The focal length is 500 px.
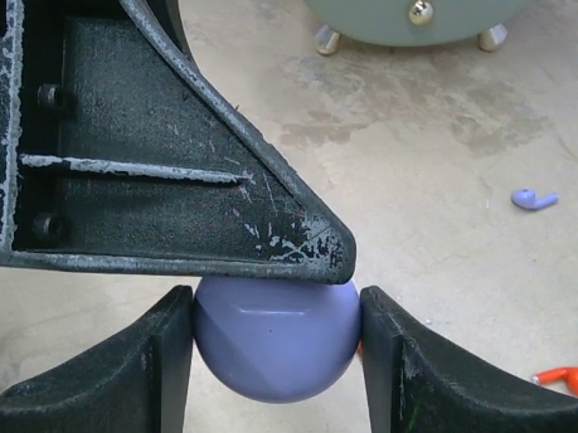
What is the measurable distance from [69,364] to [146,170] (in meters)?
0.05

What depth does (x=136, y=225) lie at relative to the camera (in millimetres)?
120

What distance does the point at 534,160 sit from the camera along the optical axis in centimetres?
39.2

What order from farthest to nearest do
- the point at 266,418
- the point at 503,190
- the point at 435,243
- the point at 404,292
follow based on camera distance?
the point at 503,190, the point at 435,243, the point at 404,292, the point at 266,418

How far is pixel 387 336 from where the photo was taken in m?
0.11

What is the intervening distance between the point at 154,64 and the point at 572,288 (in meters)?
0.31

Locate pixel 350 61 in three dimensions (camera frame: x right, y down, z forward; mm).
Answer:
(58, -146, 475)

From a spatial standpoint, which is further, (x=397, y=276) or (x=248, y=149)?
(x=397, y=276)

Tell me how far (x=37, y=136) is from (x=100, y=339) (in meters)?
0.24

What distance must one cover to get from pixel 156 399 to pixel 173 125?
6.3cm

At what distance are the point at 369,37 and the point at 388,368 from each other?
392 millimetres

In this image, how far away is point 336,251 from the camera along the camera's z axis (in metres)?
0.12

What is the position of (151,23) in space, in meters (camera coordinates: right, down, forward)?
(-0.032, -0.044, 0.116)

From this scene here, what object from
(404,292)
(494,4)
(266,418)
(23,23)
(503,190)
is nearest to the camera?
(23,23)

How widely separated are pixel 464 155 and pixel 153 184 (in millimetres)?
330

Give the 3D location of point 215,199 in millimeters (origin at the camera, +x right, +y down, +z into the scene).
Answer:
(-18, -4, 120)

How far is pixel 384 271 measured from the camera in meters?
0.34

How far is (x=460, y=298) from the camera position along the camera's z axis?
324mm

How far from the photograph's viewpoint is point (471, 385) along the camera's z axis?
0.07m

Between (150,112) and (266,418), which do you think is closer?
(150,112)

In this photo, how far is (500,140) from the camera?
0.41m

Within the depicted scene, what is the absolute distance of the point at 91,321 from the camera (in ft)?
1.07
